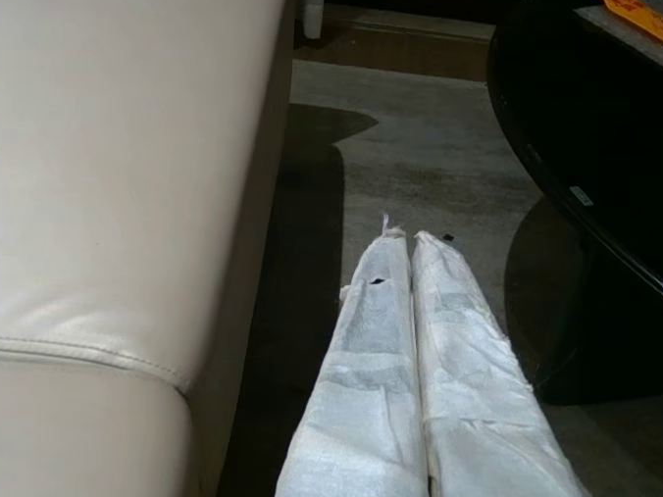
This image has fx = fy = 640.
Along the camera's viewing axis, the spot at (460, 120) is 1.43 metres out.
Along the camera's viewing axis, the spot at (115, 365) is 0.38 metres out.
Along the camera's viewing axis, the spot at (106, 150) is 0.52 metres out.
